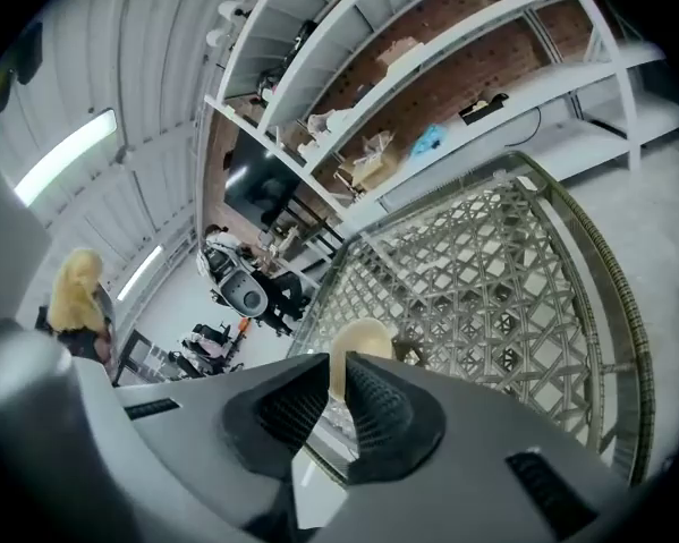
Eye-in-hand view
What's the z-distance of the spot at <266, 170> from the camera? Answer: It's roughly 123.8 centimetres from the lens.
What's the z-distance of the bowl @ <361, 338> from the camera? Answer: It's roughly 24.9 centimetres from the lens.
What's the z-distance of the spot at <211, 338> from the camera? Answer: It's roughly 305.6 centimetres from the lens.
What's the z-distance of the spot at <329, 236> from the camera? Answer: It's roughly 219.6 centimetres from the lens.
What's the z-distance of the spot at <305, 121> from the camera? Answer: It's roughly 116.5 centimetres from the lens.
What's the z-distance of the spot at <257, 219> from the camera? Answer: It's roughly 180.3 centimetres from the lens.
